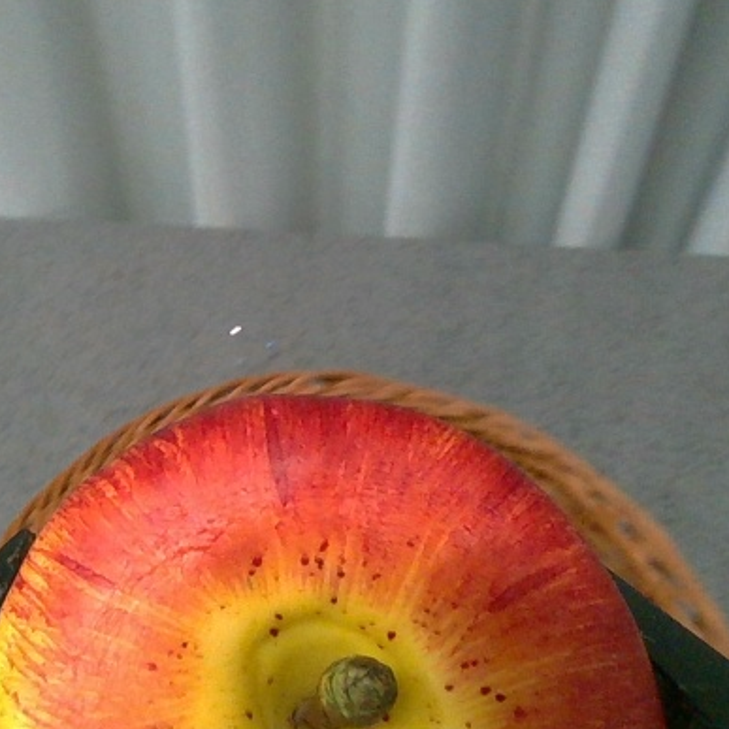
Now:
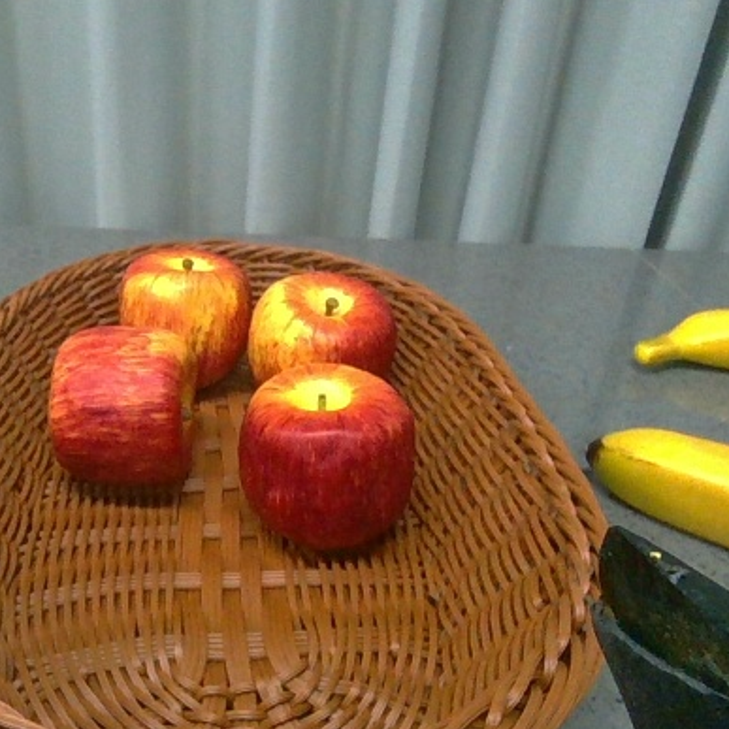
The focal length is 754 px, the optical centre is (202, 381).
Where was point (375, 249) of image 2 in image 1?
[564, 265]
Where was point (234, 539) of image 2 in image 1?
out of view
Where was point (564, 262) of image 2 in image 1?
out of view
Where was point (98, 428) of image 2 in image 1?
out of view
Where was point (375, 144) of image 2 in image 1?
[579, 122]
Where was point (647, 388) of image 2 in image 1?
out of view
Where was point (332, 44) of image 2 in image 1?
out of view
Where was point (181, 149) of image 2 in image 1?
[305, 125]
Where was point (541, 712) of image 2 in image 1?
out of view
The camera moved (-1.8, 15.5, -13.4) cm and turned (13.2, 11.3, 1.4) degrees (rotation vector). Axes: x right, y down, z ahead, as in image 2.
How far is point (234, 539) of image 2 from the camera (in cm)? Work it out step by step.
In image 1: out of view, so can't triangulate
Depth ≈ 30.5 cm
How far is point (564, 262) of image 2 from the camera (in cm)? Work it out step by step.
In image 1: out of view, so can't triangulate
Depth ≈ 62.8 cm
